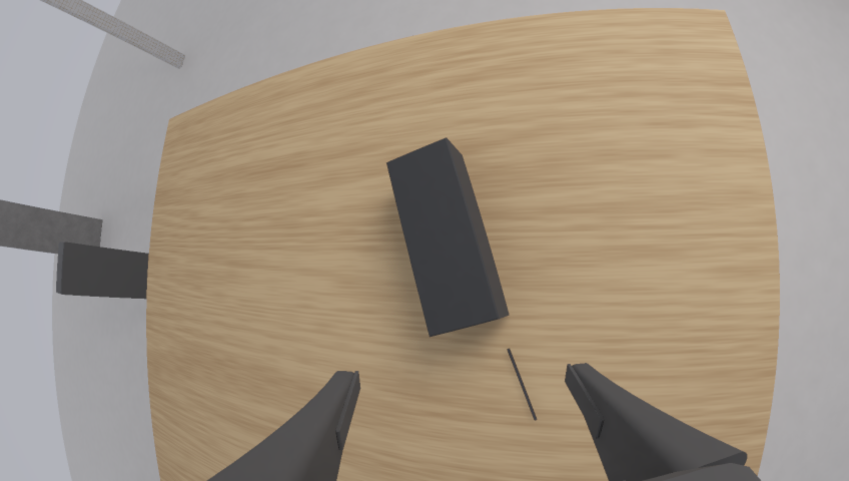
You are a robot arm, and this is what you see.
What advance is still needed to bring the fingertips level with the driver bit?
Answer: 18cm.
What advance is still needed to bring the fingertips level with the block?
Answer: 20cm.
What advance is still needed to bring the fingertips level with point (420,361)?
Answer: 22cm.
